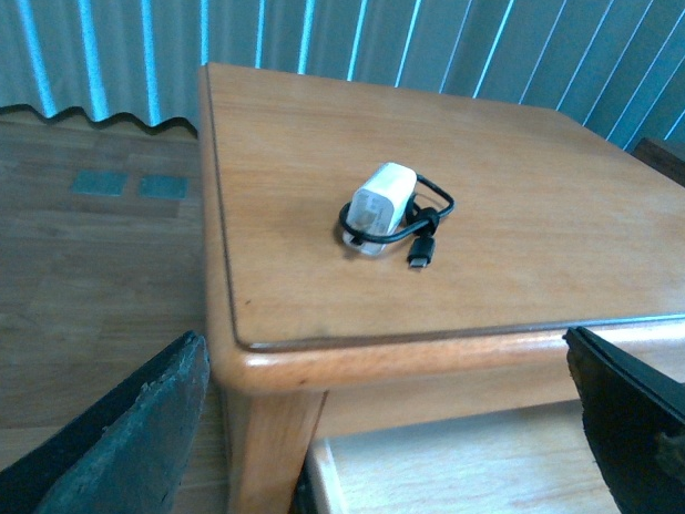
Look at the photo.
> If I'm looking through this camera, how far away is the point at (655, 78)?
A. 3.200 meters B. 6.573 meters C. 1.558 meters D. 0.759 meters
C.
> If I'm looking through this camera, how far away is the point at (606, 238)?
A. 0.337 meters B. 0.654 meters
A.
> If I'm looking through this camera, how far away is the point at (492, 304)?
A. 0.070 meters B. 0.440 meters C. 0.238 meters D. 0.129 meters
C.
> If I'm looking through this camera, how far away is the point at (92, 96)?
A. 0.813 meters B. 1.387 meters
B.
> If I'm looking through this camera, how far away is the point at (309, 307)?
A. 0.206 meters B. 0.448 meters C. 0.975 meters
A.
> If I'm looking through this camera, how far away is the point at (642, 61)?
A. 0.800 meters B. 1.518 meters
B.
